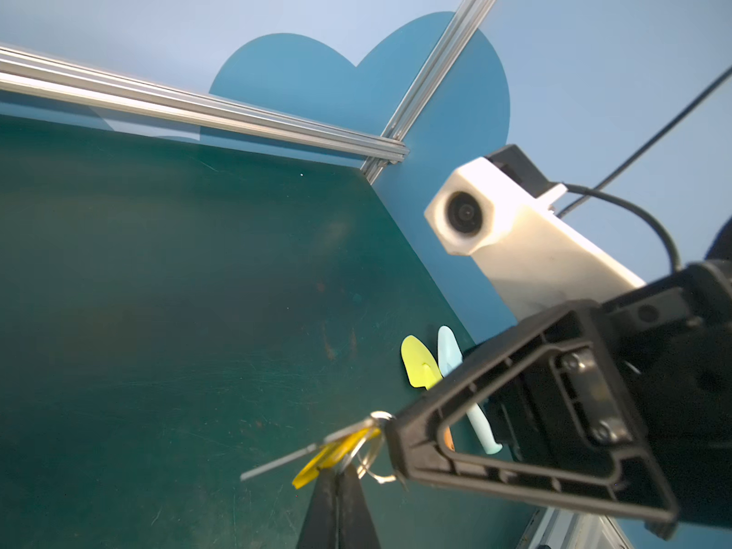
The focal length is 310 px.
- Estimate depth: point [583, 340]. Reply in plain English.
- 11.2cm from the camera.
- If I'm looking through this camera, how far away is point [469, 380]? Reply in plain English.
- Its depth is about 9.9cm.
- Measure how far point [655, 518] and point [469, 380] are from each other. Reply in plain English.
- Looks like 6.2cm.
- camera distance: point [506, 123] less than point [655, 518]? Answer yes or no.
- no
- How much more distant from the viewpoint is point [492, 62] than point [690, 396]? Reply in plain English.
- It's 49.0cm farther away.
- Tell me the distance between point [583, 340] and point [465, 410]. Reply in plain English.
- 5.0cm
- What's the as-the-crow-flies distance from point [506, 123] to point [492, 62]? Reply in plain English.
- Straight line: 10.2cm.
